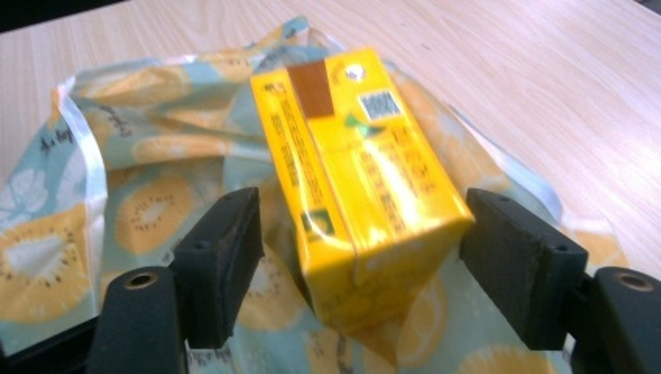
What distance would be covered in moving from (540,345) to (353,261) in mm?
42

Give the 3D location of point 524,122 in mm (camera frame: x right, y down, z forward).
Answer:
(134, -44, 232)

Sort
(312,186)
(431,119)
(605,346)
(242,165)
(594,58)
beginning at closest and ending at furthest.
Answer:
1. (605,346)
2. (312,186)
3. (431,119)
4. (242,165)
5. (594,58)

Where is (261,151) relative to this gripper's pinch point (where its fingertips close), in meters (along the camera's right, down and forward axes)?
(-0.042, -0.024, 0.053)

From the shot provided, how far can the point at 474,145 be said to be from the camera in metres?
0.108

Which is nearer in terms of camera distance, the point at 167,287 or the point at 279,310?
the point at 167,287

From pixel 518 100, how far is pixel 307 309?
0.705ft

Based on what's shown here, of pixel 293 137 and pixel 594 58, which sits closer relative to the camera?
pixel 293 137

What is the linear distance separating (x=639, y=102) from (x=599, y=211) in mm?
107

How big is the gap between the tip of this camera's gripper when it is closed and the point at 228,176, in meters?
0.078

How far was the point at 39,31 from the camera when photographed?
28.4 centimetres

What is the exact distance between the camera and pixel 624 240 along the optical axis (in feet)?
0.614

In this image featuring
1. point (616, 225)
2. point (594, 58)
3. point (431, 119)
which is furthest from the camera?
point (594, 58)

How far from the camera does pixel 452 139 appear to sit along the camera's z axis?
109 millimetres

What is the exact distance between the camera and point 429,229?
77mm

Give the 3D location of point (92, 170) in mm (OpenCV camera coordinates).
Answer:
(-98, -7, 139)

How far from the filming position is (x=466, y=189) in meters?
0.095

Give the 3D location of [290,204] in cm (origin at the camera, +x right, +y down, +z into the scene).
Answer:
(-0.9, 0.4, 7.9)

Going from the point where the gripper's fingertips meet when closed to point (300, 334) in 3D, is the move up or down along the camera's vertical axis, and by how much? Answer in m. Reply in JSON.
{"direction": "down", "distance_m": 0.047}

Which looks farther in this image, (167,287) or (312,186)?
(312,186)

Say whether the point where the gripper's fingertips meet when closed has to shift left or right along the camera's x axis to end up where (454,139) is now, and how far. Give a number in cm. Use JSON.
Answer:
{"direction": "right", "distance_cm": 3.1}

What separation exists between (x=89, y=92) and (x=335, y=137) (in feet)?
0.499

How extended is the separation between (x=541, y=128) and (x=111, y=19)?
357 millimetres

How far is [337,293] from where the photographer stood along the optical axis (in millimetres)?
90

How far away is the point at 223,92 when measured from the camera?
0.175 metres

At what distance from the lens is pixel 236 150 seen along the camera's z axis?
0.169 m

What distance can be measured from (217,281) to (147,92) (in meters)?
0.146
